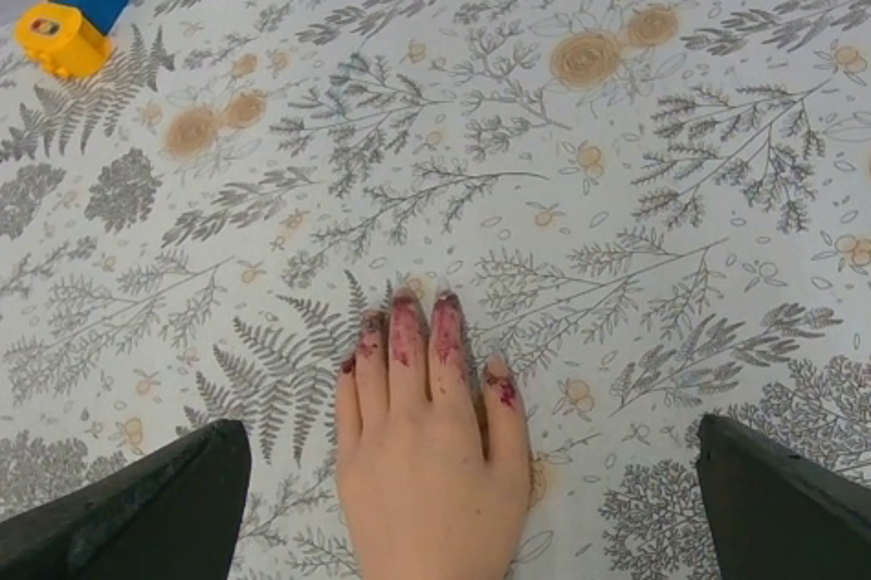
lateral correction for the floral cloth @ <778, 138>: Right.
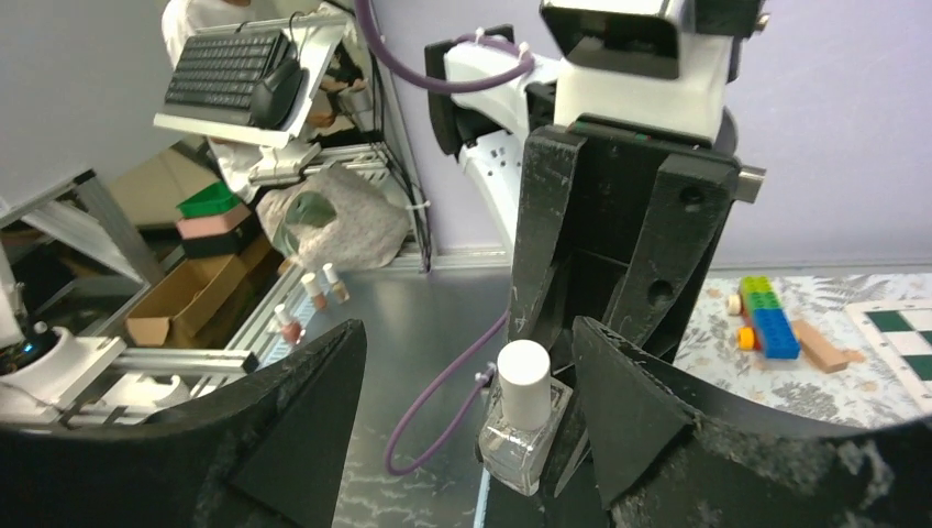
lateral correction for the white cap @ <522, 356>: Right.
